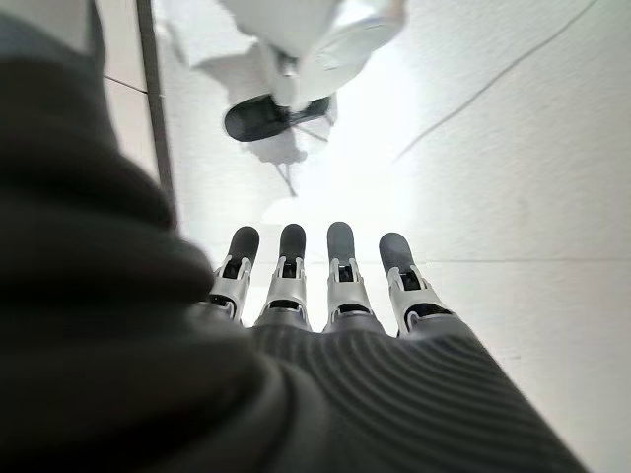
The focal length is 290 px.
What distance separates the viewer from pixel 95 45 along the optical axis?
317mm

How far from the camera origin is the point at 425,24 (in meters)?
0.450

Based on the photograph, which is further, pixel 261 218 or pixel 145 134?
pixel 261 218

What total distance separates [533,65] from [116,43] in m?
0.597

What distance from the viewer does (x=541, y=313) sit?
1.714ft

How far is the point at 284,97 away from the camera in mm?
320

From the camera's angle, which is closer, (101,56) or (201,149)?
(101,56)

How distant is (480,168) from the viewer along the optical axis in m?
0.485

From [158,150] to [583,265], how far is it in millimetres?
742

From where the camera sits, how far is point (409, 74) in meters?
0.466

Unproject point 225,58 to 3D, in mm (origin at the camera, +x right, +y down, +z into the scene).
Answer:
(-106, -293, 477)

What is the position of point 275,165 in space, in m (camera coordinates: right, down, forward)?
(-0.026, -0.128, 0.507)

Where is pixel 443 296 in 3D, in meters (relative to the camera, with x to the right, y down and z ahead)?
(0.275, 0.103, 0.532)

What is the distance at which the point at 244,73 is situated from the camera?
481 mm

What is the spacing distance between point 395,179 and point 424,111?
0.114 m

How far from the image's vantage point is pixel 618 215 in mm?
484

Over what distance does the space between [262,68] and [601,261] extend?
0.664 meters

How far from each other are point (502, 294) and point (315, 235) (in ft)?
1.140

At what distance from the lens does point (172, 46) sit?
474 millimetres

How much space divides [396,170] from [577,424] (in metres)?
0.608
